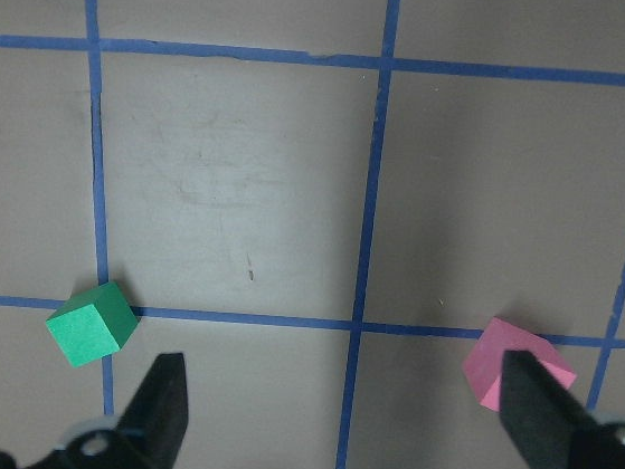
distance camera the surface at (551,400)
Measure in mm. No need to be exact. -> roughly 115 millimeters
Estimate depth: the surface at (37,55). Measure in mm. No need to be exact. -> roughly 426 millimeters
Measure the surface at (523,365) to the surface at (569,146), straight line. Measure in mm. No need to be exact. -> roughly 370 millimeters
